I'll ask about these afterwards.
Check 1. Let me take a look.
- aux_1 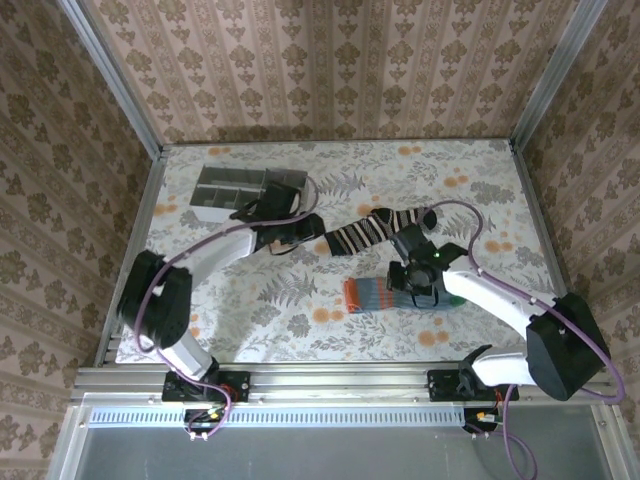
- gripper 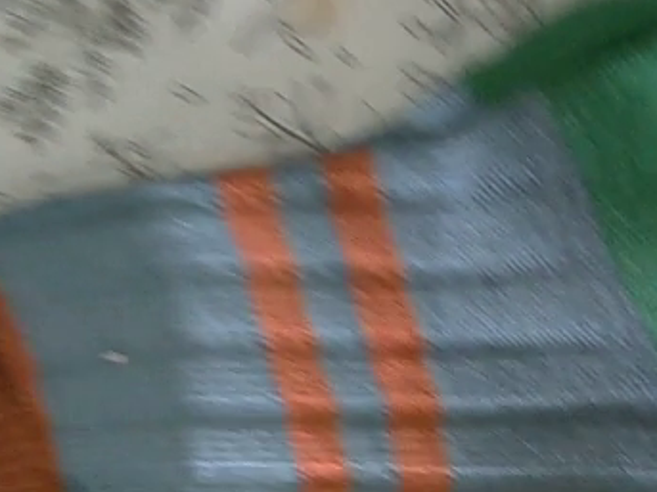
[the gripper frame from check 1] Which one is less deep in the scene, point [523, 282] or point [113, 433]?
Point [523, 282] is closer.
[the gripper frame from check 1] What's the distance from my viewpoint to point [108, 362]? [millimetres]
Close to 154 millimetres.
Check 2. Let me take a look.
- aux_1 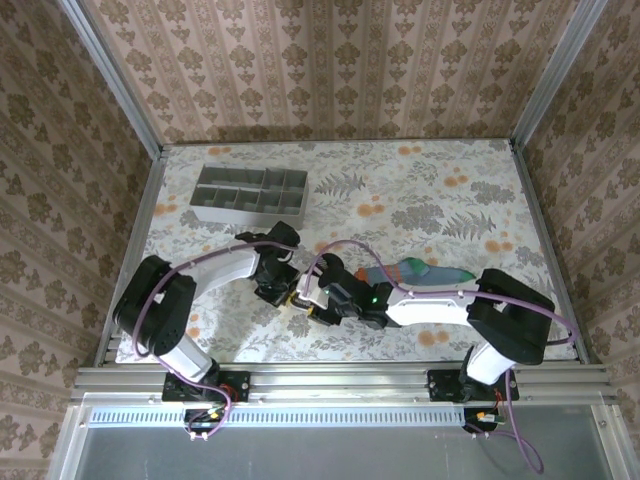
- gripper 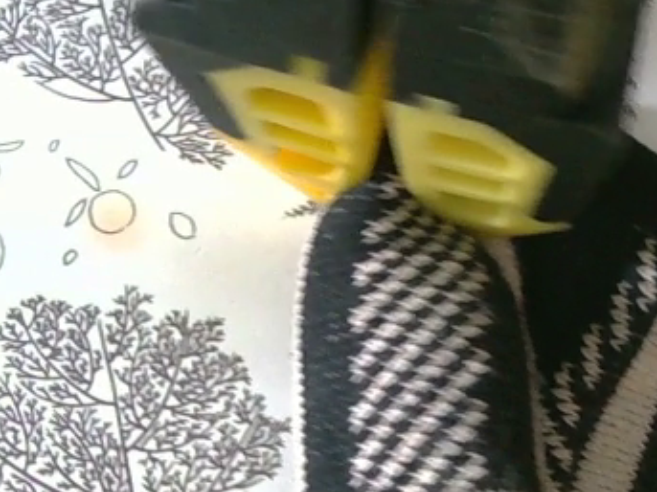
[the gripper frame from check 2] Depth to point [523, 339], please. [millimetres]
Depth: 113 millimetres.
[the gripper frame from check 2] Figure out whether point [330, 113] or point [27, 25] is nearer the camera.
Looks like point [330, 113].
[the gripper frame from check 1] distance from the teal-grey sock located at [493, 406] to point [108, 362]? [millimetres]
About 77 millimetres.
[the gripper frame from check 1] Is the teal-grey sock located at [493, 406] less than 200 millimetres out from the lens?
Yep
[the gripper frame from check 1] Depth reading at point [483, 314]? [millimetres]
122 millimetres.
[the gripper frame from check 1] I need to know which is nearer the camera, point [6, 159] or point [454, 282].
It looks like point [454, 282] is nearer.
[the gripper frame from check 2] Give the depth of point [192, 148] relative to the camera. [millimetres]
161 millimetres or so.
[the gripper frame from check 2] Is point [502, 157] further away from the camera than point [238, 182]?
Nope
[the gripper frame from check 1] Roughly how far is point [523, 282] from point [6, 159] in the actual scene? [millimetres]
Best guess: 109 millimetres.
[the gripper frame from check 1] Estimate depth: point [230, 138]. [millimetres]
Approximately 144 millimetres.
